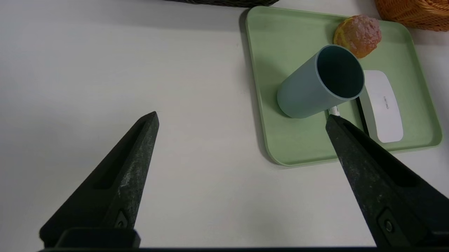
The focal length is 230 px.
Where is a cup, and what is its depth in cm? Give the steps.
Pixel: (315, 87)
Opposite edges: (309, 59), (329, 108)
Size in pixels = √((329 − 309)² + (108 − 59)²) = 53 px
Real size ≈ 6.7 cm
Distance from the camera = focal length × real size ÷ size in pixels = 230 × 6.7 ÷ 53 = 29.1 cm
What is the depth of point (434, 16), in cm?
45.7
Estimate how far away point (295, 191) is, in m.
0.328
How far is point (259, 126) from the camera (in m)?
0.337
